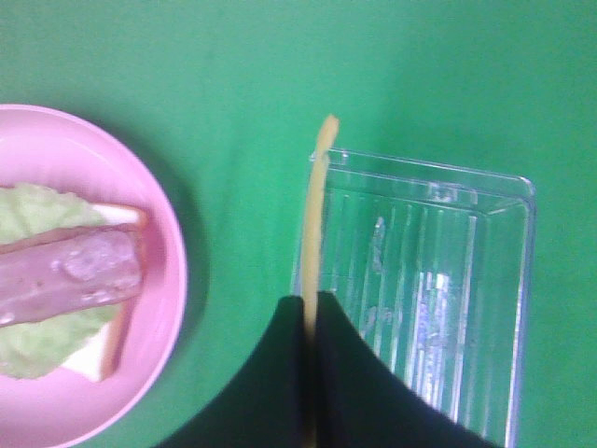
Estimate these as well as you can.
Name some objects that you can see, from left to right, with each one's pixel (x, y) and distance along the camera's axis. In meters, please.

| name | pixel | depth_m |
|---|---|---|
| pink plate | [62, 151] | 0.308 |
| clear plastic container | [429, 263] | 0.318 |

